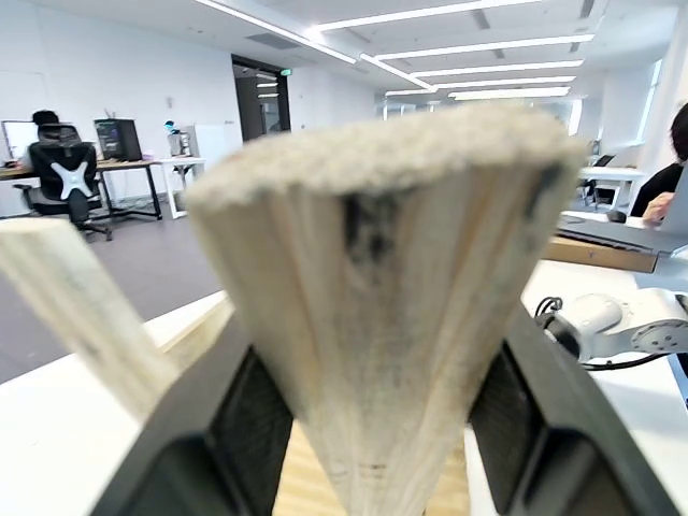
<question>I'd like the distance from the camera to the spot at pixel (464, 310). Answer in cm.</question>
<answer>approx. 5.6 cm</answer>
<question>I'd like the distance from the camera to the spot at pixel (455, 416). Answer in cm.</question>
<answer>approx. 7.3 cm</answer>
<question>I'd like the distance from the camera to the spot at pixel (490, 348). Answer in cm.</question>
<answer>approx. 6.2 cm</answer>
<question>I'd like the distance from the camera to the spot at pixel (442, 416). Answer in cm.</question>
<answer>approx. 7.1 cm</answer>
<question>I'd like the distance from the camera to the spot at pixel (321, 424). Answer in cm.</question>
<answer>approx. 7.4 cm</answer>
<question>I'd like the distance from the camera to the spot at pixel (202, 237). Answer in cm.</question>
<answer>approx. 5.0 cm</answer>
